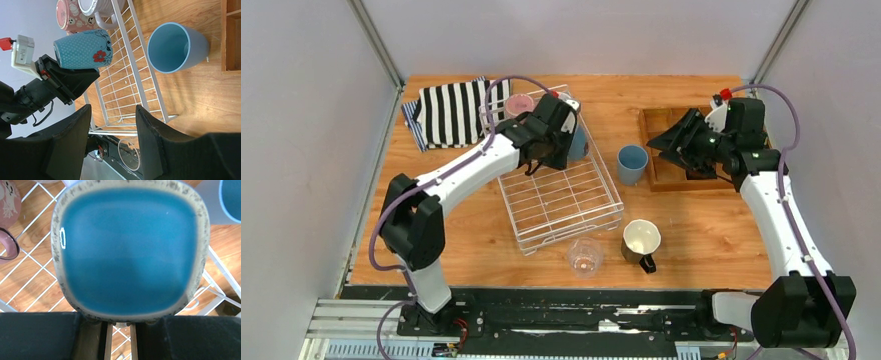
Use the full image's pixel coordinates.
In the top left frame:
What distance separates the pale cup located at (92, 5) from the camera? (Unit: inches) 13.0in
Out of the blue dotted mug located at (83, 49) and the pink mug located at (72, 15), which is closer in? the blue dotted mug
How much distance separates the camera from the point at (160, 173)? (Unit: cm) 7.0cm
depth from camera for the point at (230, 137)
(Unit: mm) 33mm
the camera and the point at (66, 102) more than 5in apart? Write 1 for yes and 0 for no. 1
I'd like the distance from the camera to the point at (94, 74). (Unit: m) 0.343m
